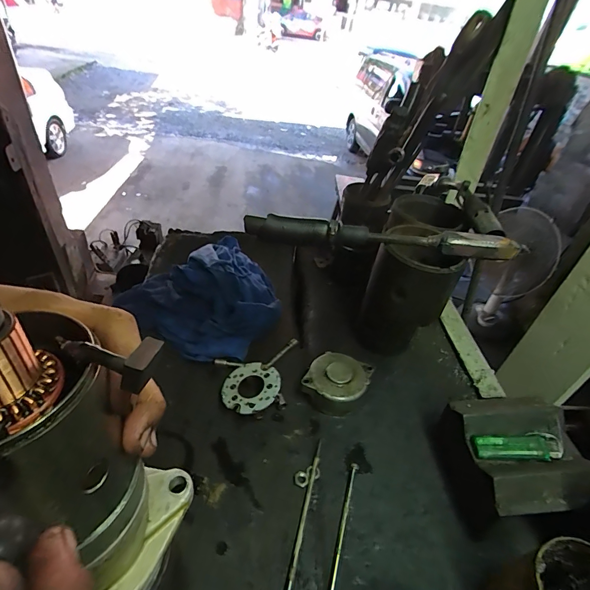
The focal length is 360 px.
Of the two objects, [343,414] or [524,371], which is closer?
[343,414]

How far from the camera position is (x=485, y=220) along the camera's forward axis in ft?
1.30

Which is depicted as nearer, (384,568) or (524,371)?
(384,568)

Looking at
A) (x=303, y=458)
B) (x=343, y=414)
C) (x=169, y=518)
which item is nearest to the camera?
(x=169, y=518)

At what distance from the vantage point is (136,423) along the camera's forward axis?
184 millimetres

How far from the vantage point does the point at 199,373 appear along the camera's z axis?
20.17 inches

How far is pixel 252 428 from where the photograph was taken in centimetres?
45.4

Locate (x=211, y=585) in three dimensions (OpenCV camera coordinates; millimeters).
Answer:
(-76, 266, 330)

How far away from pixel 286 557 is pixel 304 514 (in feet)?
0.14

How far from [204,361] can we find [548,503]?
16.77 inches

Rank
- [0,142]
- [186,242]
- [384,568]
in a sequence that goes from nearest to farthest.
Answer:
[384,568]
[186,242]
[0,142]

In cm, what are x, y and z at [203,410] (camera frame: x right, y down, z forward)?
(-11.8, 15.0, 47.0)

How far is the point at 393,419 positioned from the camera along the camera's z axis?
18.68 inches

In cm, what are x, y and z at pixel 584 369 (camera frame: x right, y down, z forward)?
(43.9, 11.2, 54.7)

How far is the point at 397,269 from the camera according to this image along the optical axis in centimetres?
36.0

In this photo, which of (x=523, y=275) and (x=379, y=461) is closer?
(x=379, y=461)

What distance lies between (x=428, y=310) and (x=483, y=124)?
338 millimetres

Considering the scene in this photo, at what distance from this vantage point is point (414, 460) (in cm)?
43.8

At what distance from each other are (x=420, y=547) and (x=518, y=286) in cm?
196.1

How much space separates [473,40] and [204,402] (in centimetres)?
59.8

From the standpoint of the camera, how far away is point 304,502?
387 millimetres

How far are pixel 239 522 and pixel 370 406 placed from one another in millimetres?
210

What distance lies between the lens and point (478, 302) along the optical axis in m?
2.14
